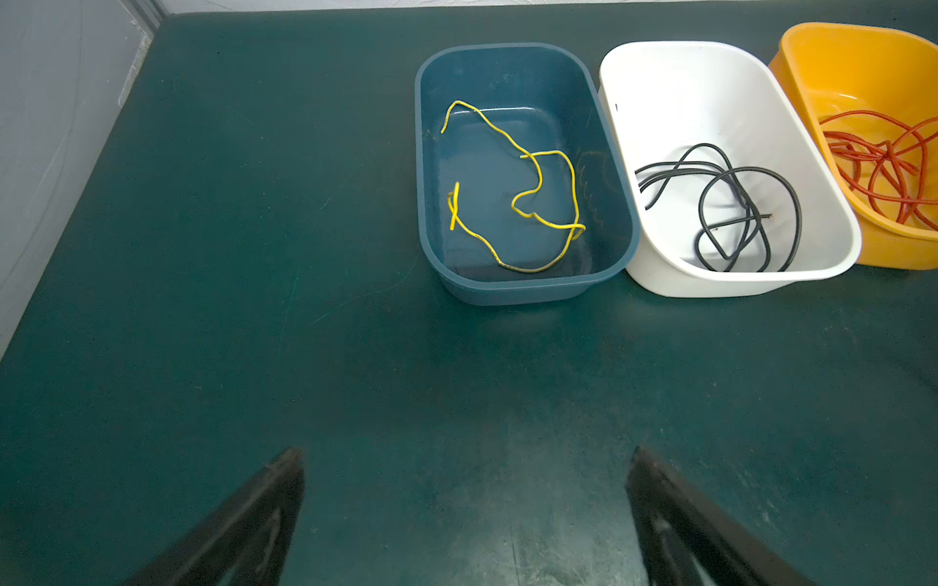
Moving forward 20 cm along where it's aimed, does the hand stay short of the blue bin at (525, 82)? Yes.
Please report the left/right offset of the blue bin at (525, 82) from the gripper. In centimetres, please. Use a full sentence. In the left-right direction, the blue bin at (525, 82) is displaced from the claw by 7.2 cm to the right.
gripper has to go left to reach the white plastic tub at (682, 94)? No.
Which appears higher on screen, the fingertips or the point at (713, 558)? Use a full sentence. The fingertips are higher in the 2D image.
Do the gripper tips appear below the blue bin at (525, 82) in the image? Yes.
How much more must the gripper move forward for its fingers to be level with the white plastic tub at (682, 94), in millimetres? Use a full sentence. Along where the gripper points, the separation between its tips and the white plastic tub at (682, 94) is 348 mm.
